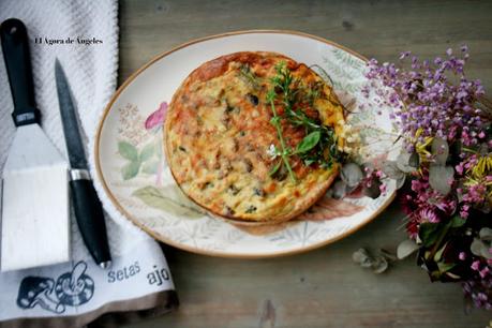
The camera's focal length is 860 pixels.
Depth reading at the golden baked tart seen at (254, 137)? 93.2 cm
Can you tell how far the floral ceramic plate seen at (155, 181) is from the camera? 97.1 cm
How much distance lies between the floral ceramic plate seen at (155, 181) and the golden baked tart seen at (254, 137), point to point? 12.7 cm
